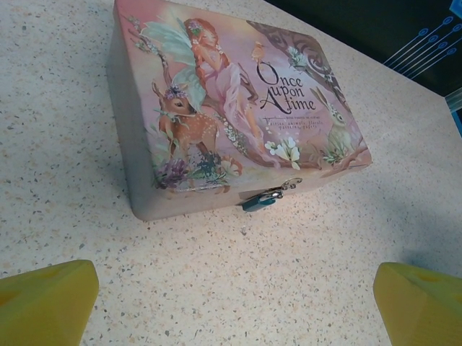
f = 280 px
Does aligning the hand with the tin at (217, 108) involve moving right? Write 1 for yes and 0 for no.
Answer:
0
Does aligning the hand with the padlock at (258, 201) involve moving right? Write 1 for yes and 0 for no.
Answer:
1
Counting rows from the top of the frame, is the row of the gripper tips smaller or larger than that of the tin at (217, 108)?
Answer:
larger
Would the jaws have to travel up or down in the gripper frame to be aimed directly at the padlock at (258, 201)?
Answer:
down
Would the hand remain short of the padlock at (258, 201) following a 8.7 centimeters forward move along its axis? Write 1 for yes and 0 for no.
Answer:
1
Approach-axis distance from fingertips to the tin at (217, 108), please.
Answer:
6.2 inches
